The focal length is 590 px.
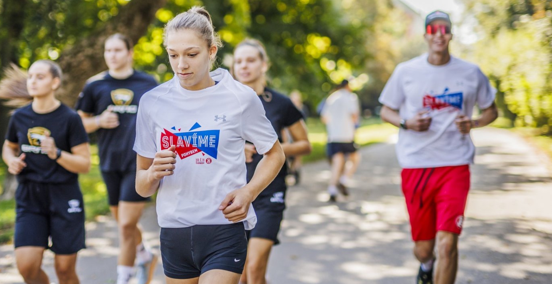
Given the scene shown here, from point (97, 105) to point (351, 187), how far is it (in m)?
8.38

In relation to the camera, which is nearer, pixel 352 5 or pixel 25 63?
pixel 25 63

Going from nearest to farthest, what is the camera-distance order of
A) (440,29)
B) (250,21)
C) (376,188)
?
(440,29) < (376,188) < (250,21)

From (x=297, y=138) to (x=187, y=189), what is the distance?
197 centimetres

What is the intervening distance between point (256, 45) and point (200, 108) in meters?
1.97

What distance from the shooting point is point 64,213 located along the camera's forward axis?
172 inches

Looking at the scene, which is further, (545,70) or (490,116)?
(545,70)

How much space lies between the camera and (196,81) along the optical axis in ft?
9.54

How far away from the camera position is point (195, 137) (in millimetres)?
2910

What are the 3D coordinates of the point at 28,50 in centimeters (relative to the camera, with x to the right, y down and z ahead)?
(-557, -207, 1294)

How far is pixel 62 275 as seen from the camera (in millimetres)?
4353

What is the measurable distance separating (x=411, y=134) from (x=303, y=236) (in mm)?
3628

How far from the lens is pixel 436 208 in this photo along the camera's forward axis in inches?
192

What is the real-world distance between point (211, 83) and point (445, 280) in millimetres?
2574

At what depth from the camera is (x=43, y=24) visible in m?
13.6

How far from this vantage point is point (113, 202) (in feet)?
18.8

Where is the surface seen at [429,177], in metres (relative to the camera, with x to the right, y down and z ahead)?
(1.22, 0.28, 4.84)

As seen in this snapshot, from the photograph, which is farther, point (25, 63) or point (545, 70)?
point (25, 63)

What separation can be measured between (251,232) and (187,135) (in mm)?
1756

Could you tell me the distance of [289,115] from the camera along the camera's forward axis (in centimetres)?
469

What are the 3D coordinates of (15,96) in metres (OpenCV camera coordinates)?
(-2.20, -0.38, 4.86)

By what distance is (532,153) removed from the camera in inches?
799

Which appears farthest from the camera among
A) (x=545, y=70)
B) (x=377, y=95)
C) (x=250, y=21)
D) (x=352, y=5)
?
(x=377, y=95)
